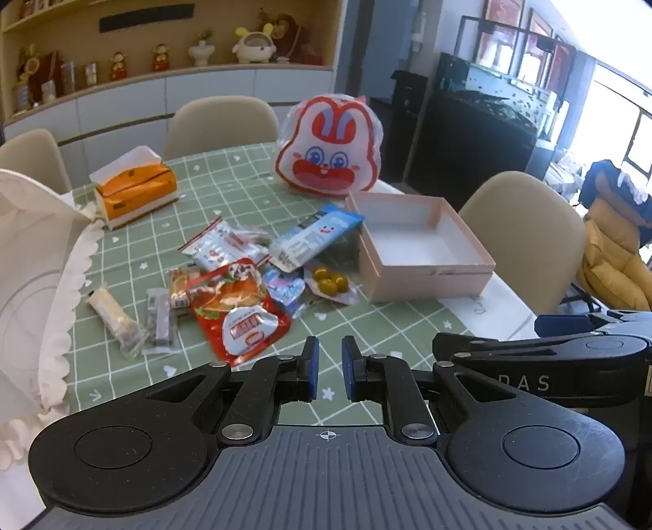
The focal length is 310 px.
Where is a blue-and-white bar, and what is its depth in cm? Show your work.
Location: (316, 236)
Opposite edges: (271, 263), (351, 212)
Span in the image = sqrt((351 - 271)^2 + (263 - 212)^2) = 95 px
Actual span: about 14.4 cm
Depth = focal length * actual span / span in the image = 310 * 14.4 / 95 = 47.0 cm
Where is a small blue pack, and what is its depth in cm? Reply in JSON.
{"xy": [283, 285], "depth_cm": 40.0}
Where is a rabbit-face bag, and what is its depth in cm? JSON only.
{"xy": [330, 147], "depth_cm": 54.5}
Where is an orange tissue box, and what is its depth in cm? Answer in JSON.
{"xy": [136, 191], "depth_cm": 46.3}
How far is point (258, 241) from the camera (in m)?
0.44
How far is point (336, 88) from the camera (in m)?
2.94
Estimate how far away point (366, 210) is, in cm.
53.8
